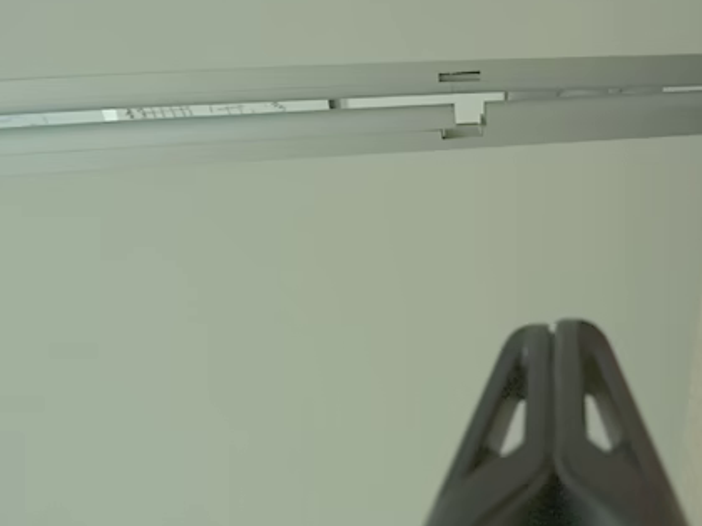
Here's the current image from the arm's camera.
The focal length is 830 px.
Operator: i need the depth for the point at x=406, y=266
[cm]
Robot: 66.7 cm
Operator: How distant is the point at x=101, y=2 from the point at x=30, y=358 in cm?
Robot: 29.5 cm
Operator: Distance of the point at x=30, y=358 from the lens in cm?
Robot: 72.0 cm
Operator: Distance of the point at x=443, y=194 from the lens in cm?
Robot: 64.0 cm
Operator: In this picture, how far from the camera is the point at x=370, y=252 in cm?
Robot: 66.2 cm
Operator: How far away from the viewer does the point at x=310, y=227 sit in cm?
Robot: 65.3 cm
Operator: Estimate the distance from the camera to the point at x=17, y=166. [cm]
Robot: 63.8 cm
